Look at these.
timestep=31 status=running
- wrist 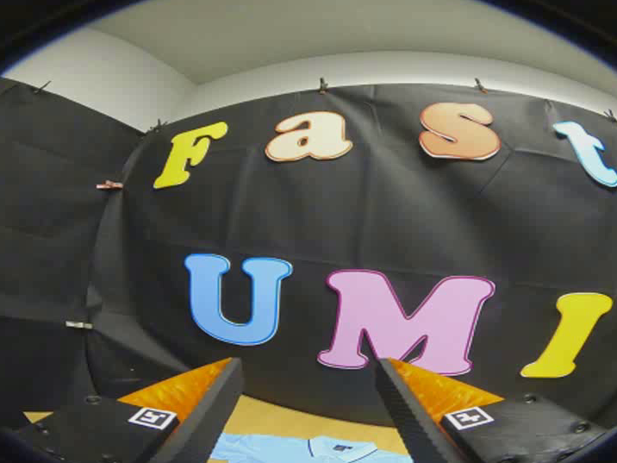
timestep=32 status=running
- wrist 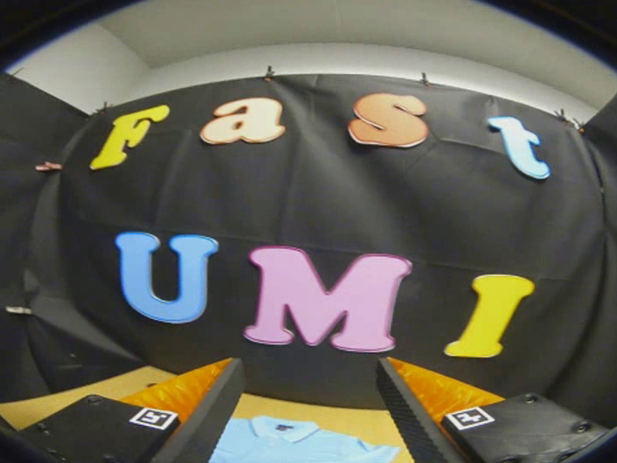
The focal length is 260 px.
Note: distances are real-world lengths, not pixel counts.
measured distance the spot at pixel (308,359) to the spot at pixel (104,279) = 695 millimeters.
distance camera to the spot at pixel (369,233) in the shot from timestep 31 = 533 millimeters.
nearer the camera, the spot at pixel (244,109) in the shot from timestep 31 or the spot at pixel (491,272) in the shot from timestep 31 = The spot at pixel (491,272) in the shot from timestep 31.
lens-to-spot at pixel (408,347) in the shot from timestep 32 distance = 538 millimeters.
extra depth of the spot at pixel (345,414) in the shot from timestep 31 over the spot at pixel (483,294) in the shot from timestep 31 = 84 millimeters.
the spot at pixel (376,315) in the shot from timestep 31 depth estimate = 505 millimeters.
